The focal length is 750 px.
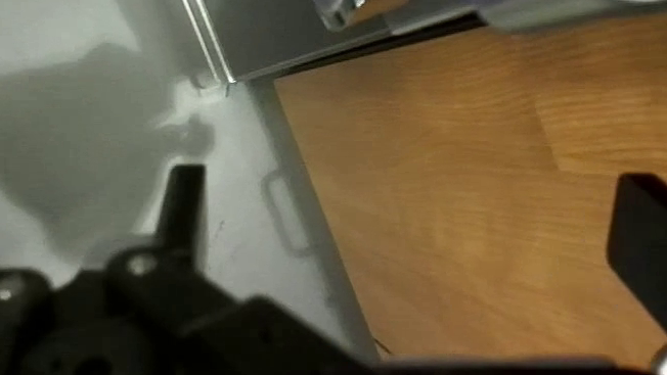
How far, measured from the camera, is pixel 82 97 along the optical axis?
3.196ft

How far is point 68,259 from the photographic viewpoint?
38.85 inches

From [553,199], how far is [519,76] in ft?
0.25

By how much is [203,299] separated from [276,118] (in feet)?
3.11

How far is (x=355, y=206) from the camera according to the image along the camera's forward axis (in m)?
0.81

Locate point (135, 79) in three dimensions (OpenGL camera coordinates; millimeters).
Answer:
(-268, 147, -992)

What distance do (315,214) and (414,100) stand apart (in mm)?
530

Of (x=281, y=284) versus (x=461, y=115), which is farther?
(x=281, y=284)

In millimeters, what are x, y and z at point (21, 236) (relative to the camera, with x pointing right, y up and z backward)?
(-409, -65, -968)

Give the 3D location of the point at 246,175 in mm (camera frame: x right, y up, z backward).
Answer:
(-123, 17, -1042)

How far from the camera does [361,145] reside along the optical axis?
71.8cm

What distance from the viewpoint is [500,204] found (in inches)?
20.11

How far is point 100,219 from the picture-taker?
0.99m

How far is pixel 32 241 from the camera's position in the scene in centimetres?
97.2

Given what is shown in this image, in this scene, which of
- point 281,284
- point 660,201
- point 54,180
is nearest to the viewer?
point 660,201

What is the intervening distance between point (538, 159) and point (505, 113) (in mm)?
34

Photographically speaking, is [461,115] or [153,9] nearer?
[461,115]

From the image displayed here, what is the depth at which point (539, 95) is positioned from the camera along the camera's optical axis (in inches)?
16.41

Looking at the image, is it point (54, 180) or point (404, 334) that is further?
point (54, 180)

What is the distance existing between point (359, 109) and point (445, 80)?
18.3cm

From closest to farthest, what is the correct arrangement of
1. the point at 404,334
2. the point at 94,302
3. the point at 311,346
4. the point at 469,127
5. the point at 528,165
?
the point at 311,346, the point at 94,302, the point at 528,165, the point at 469,127, the point at 404,334

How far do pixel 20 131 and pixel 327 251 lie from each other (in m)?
0.45

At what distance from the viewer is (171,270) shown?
0.11 metres
